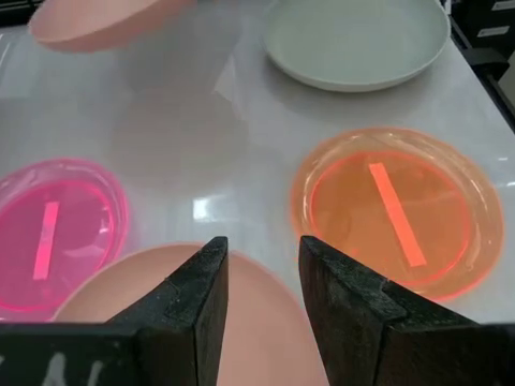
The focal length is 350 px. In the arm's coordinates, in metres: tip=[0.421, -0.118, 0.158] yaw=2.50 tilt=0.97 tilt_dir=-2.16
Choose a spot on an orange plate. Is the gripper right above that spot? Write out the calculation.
Orange plate: pixel (395, 198)
Where the gripper would land: (267, 354)
Error right in the image ≈ 0.109 m
Error up in the image ≈ 0.114 m
Image right, in the arm's axes = (cos(yaw), sin(yaw)) = (cos(2.50), sin(2.50)) = (-0.801, 0.598)
Image up, in the arm's axes = (-sin(yaw), cos(yaw)) = (-0.598, -0.801)
Move = error right × image right + error up × image up = 0.109 × (-0.801, 0.598) + 0.114 × (-0.598, -0.801) = (-0.155, -0.026) m
New position = tip + move = (0.421, -0.118) + (-0.155, -0.026) = (0.266, -0.144) m
Length of the move = √((-0.155)² + (-0.026)²) = 0.157 m
Lined up (within 0.02 m)? 0.157 ≥ 0.02, so no
